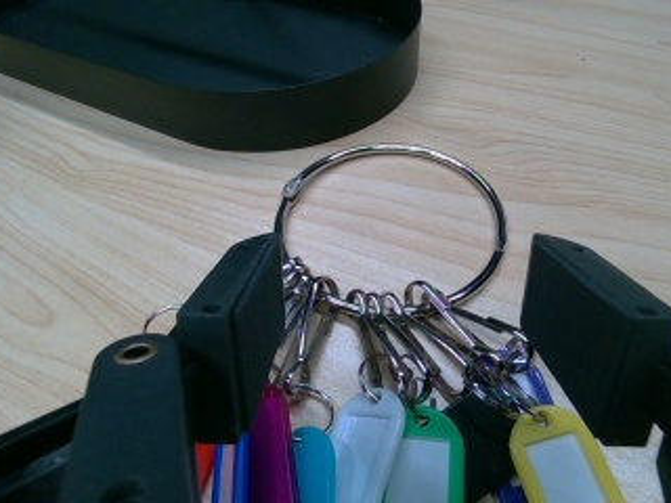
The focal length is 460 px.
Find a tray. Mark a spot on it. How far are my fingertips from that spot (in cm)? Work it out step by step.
Where the fingertips would meet: pixel (402, 277), depth ≈ 11.2 cm
Tray: pixel (261, 74), depth ≈ 24.6 cm
Ahead = object depth - fingertip depth = 24.6 - 11.2 = 13.4 cm
Right of the fingertips ≈ -6.6 cm
Down from the fingertips ≈ -10.2 cm
Distance = sqrt(ahead^2 + right^2 + down^2) = sqrt(13.4^2 + (-6.6)^2 + (-10.2)^2) = 18.1 cm
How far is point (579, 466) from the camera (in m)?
0.107
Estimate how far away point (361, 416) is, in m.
0.116
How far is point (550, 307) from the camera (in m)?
0.088
